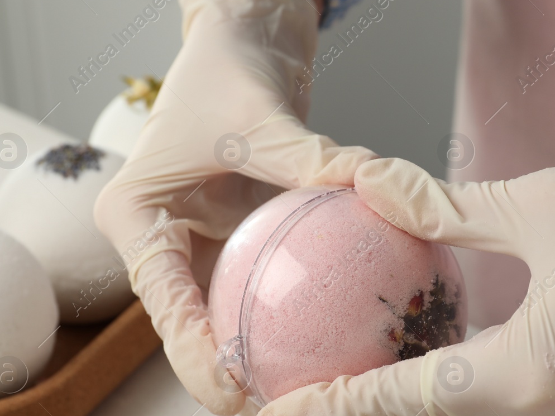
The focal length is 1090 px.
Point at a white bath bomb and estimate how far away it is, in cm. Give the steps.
Pixel: (67, 228)
Edges: (41, 154), (100, 319)
Span in pixels = √((100 − 41)² + (319 − 154)²) = 175 px
Physical span ≈ 7.3 cm
Depth = focal length × physical span / span in pixels = 1090 × 7.3 / 175 = 45.5 cm
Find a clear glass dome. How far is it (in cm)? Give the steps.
Pixel: (328, 293)
Edges: (210, 309), (462, 275)
Span in pixels = √((462 − 210)² + (309 − 275)²) = 254 px
Physical span ≈ 7.5 cm
Depth = focal length × physical span / span in pixels = 1090 × 7.5 / 254 = 32.2 cm
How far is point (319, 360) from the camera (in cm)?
31.9
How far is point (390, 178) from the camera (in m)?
0.324
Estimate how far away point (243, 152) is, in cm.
37.8
